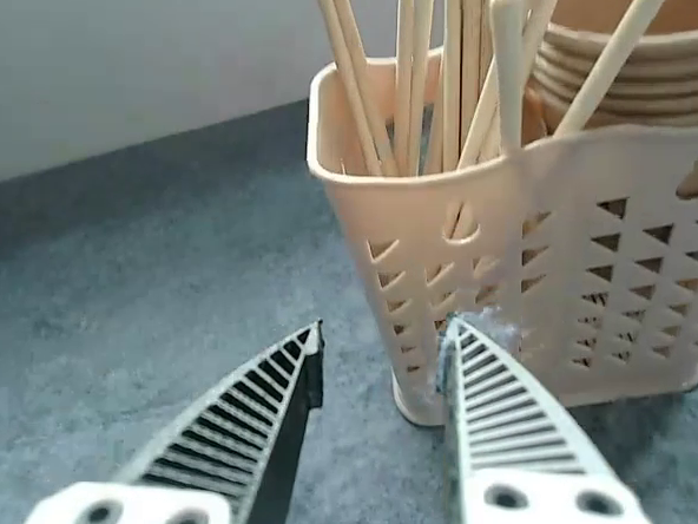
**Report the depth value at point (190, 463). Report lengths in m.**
approximately 0.088 metres

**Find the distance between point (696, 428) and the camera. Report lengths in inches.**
approximately 8.5 inches

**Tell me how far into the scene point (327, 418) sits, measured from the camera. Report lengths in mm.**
approximately 255 millimetres

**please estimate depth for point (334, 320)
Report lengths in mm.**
approximately 291 millimetres

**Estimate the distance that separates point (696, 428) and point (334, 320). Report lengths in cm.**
approximately 17.0 centimetres

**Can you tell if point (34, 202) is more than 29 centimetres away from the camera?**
yes

